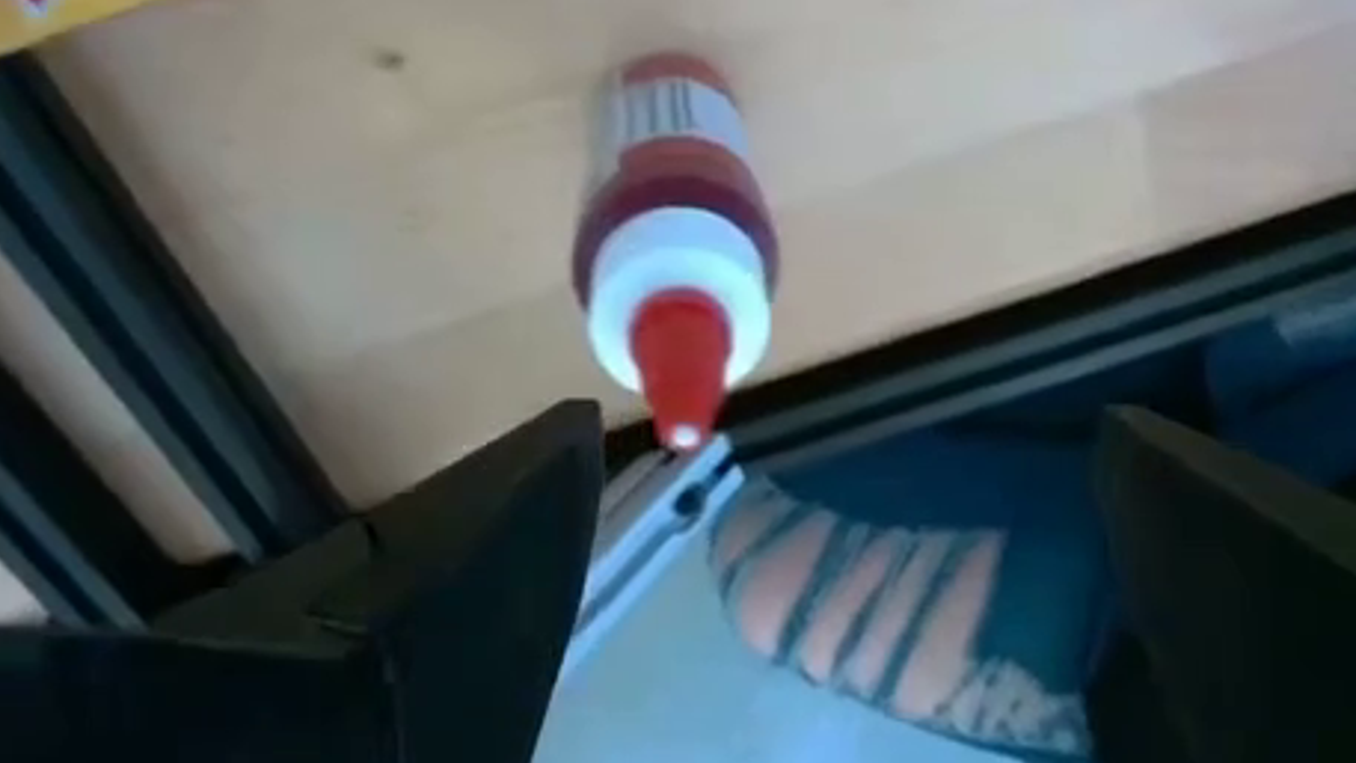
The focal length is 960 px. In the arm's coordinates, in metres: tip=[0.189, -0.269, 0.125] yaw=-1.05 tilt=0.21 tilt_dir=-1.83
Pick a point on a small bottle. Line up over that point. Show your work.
Small bottle: at (678, 253)
Spot straight below the gripper: (729, 130)
Gap right in the image ≈ -0.016 m
Gap up in the image ≈ 0.008 m, ignoring height (the point only appears below the landing spot because of the viewpoint)
Image right, in the arm's axes = (cos(yaw), sin(yaw)) = (cos(-1.05), sin(-1.05)) = (0.498, -0.867)
Image up, in the arm's axes = (-sin(yaw), cos(yaw)) = (0.867, 0.498)
Move = gap right * image right + gap up * image up = -0.016 * (0.498, -0.867) + 0.008 * (0.867, 0.498) = (-0.001, 0.018) m
Target = tip + move = (0.189, -0.269) + (-0.001, 0.018) = (0.188, -0.251) m
Length of the move = sqrt((-0.001)^2 + 0.018^2) = 0.018 m
Lined up before the move (within 0.02 m)? 0.018 < 0.02, so yes
